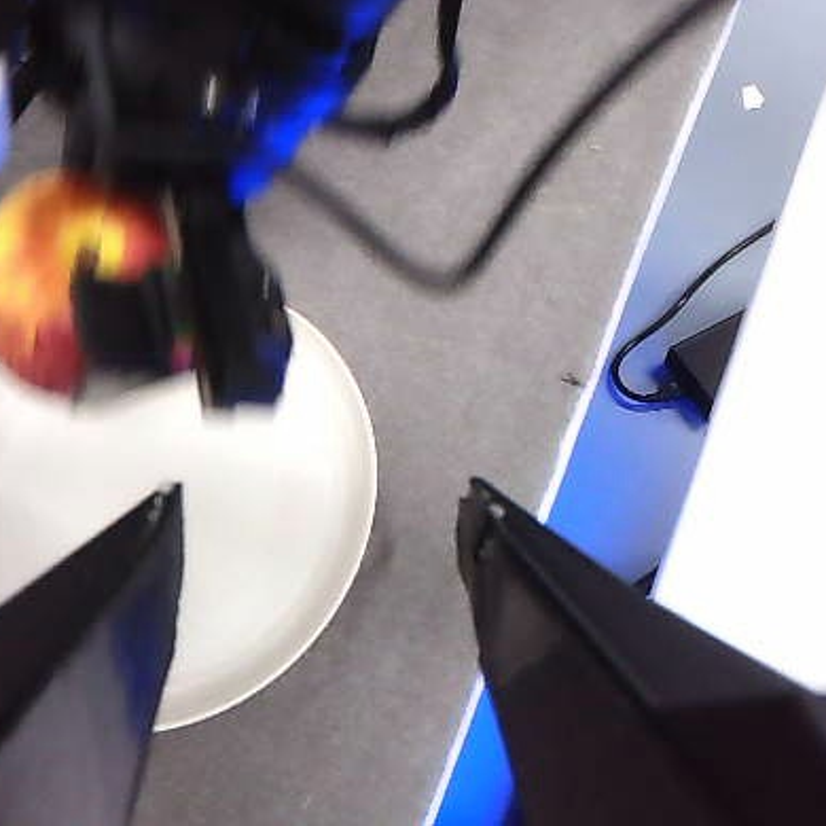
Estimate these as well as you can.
from the camera's view, the apple at (54, 278) is, relative to the plate at (244, 541), on the left.
Against the apple at (54, 278), in depth from the camera, the plate at (244, 541) is farther.
In image terms, the vertical direction the plate at (244, 541) must move to reach the apple at (54, 278) is up.
